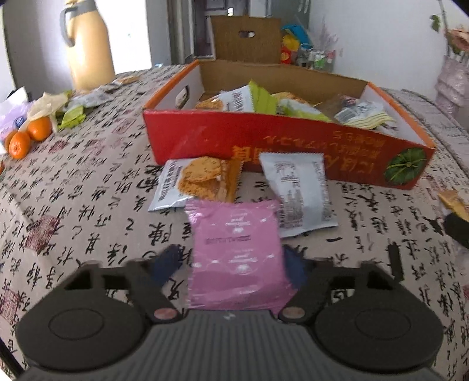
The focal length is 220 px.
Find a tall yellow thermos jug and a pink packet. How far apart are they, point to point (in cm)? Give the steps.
Tall yellow thermos jug: pixel (85, 35), depth ≈ 36.7 cm
Pink packet: pixel (238, 271), depth ≈ 13.0 cm
Gap in the image plane ≈ 62.3 cm
Depth gap = 36.7 − 13.0 = 23.7 cm
Total distance = √(gap in the image plane² + depth gap²) = √(62.3² + 23.7²) = 66.7 cm
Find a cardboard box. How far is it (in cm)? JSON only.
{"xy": [357, 155], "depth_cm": 19.1}
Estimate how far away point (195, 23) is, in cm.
339.3
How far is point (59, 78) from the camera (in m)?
2.228
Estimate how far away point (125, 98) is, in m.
0.402
